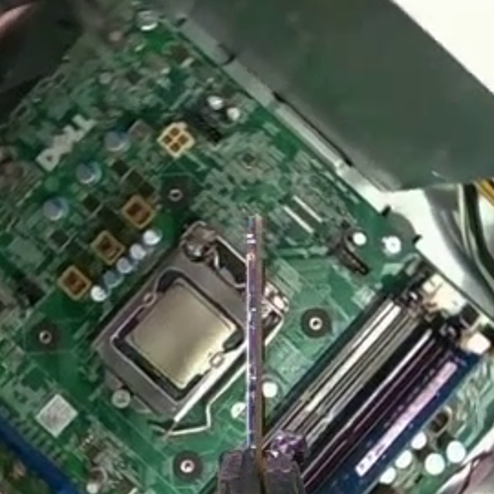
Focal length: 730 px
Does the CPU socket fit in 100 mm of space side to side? yes
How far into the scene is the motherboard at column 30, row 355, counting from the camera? ~283 mm
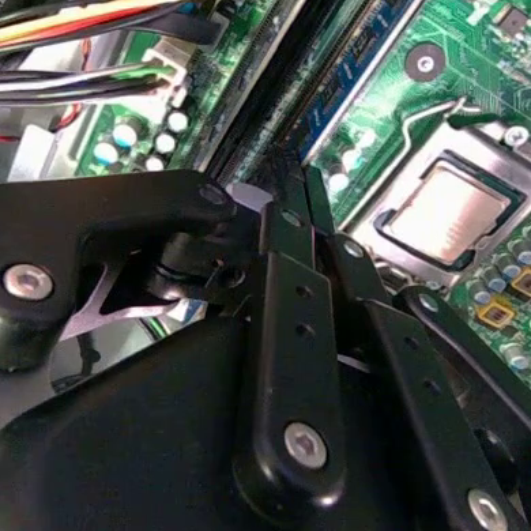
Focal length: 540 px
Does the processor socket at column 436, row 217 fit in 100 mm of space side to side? yes
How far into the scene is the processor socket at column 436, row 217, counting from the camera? ~184 mm
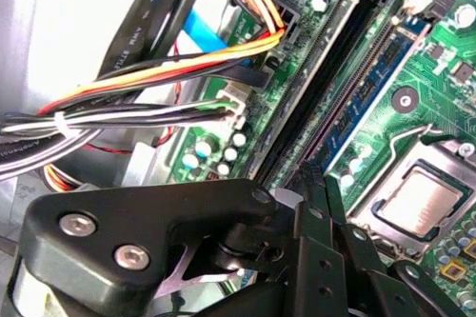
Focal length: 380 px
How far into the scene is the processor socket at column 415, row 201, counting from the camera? ~190 mm
